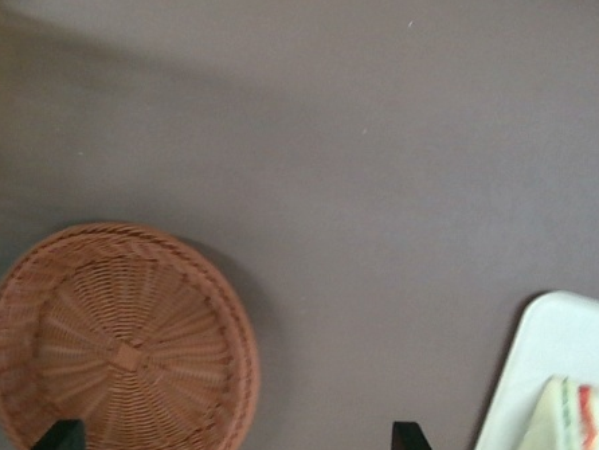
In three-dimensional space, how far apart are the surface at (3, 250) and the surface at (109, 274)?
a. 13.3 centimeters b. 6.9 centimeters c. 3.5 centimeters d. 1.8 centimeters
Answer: a
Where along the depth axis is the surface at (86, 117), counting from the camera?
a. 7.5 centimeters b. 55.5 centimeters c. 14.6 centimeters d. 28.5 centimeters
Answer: b
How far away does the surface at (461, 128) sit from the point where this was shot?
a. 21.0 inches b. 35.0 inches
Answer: a
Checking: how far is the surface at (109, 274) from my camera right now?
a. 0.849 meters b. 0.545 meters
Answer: b
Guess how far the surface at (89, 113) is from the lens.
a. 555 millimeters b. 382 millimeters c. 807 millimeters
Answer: a
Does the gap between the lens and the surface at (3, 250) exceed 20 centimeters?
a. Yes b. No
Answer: a
